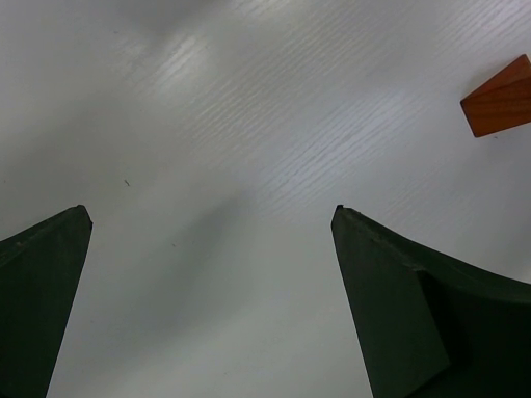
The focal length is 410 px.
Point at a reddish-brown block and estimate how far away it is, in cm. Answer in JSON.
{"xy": [510, 101], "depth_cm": 24.9}
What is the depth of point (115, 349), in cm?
22.7
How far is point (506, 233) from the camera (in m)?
0.287
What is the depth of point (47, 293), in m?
0.117
